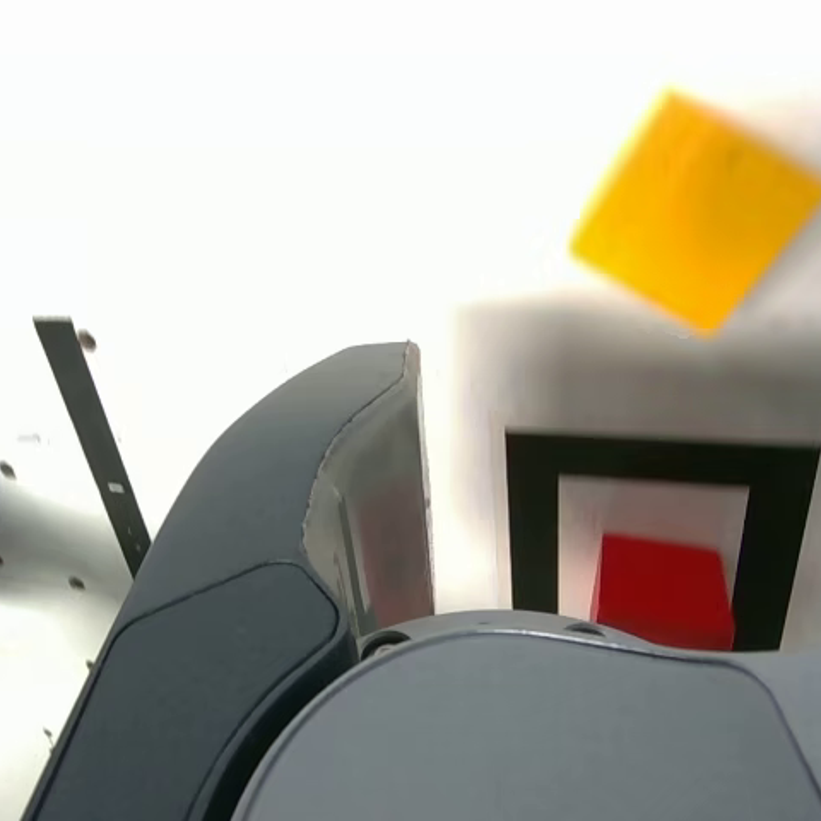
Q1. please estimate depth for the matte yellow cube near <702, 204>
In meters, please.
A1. ~0.145 m

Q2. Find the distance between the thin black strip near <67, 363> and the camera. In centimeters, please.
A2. ~27.5 cm

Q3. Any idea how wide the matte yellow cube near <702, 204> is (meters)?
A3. ~0.040 m

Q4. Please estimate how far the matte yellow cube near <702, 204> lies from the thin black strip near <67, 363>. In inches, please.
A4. ~9.6 in

